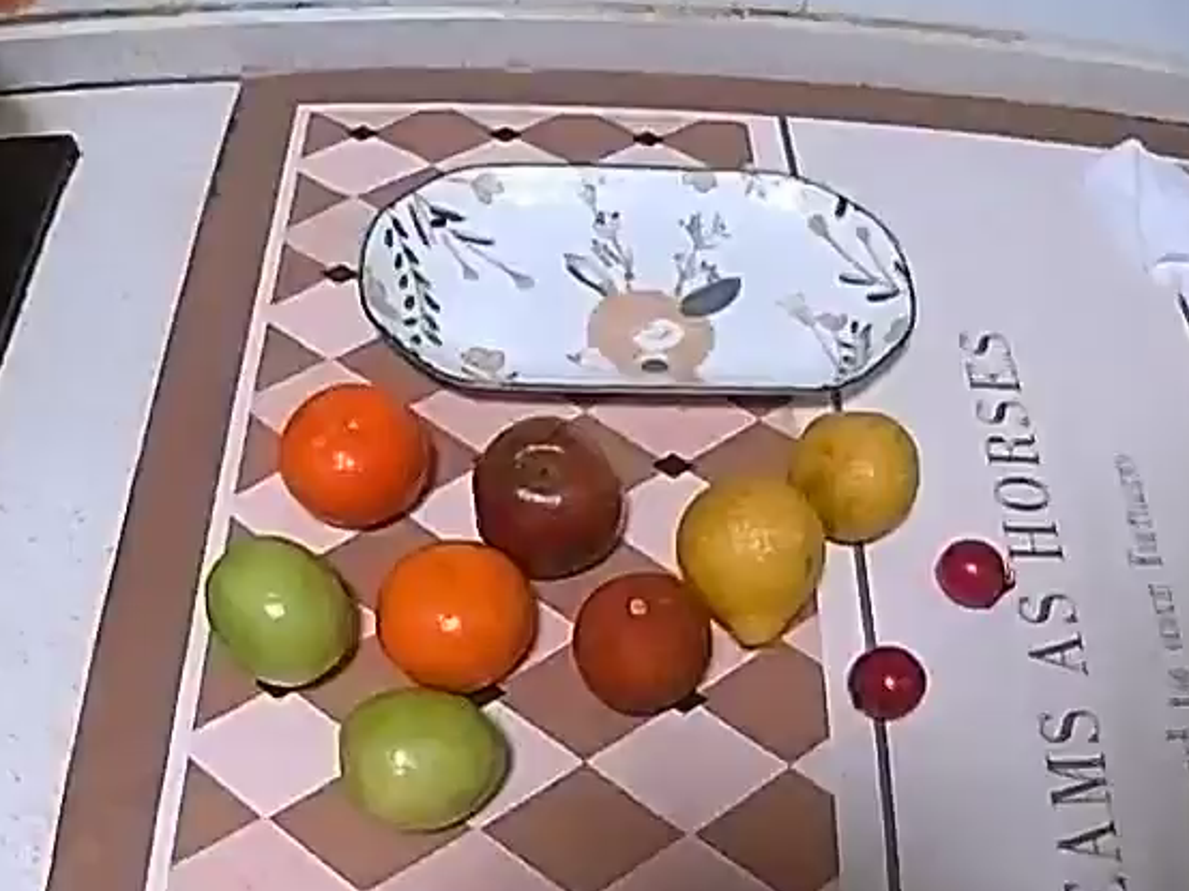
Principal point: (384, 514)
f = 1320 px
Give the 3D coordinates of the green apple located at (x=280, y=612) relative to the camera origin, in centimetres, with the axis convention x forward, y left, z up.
[51.2, 4.8, -3.0]

